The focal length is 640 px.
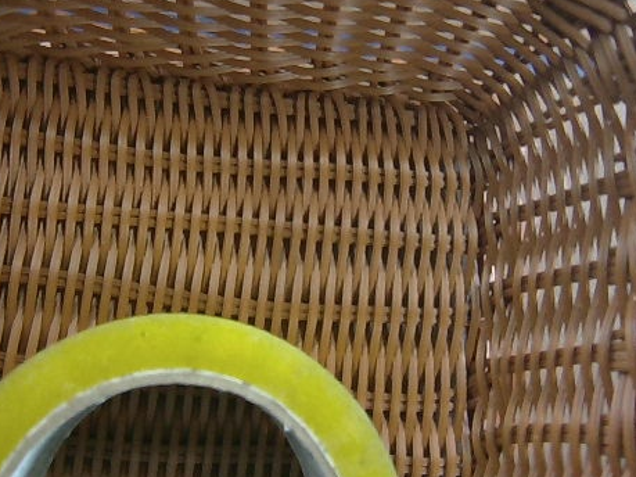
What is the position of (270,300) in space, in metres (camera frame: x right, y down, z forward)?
(-0.016, 0.020, 0.211)

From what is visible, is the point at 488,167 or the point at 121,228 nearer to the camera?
the point at 121,228

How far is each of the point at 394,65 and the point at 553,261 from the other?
3.24 inches

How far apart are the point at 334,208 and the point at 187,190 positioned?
0.05 metres

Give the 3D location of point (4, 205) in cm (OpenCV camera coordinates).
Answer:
(-9.9, -1.0, 20.0)

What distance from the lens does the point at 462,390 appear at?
0.712 feet

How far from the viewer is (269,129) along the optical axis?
22.0 centimetres

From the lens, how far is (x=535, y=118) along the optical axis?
21.4cm

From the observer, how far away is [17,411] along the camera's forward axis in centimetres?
15.0

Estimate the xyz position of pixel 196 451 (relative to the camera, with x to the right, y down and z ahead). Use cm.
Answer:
(-3.7, 6.5, 19.6)

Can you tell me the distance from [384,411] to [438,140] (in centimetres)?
9.5

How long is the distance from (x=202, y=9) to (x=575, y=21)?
0.11 m

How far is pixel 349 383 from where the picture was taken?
0.687ft

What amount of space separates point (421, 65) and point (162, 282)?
0.11m

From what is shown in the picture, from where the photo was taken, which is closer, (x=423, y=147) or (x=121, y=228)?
(x=121, y=228)

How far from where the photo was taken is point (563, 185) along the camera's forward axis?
20.6 centimetres

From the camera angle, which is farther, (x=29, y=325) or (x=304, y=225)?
(x=304, y=225)

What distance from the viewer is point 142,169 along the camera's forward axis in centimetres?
20.9

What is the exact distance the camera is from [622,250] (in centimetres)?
18.3

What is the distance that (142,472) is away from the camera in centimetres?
19.3

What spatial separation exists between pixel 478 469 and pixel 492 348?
0.128ft
